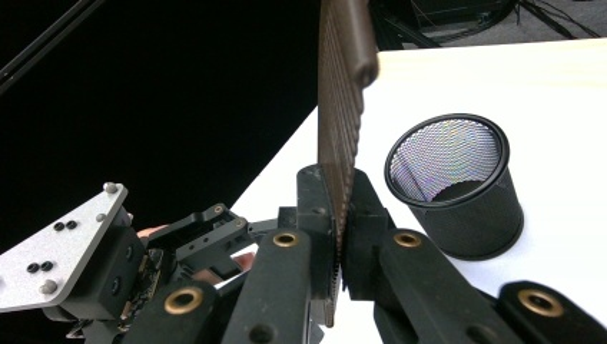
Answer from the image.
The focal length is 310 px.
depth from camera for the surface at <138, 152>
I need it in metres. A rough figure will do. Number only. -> 0.92
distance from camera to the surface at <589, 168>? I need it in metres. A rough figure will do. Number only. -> 0.26
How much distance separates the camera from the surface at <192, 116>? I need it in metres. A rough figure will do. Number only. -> 1.01
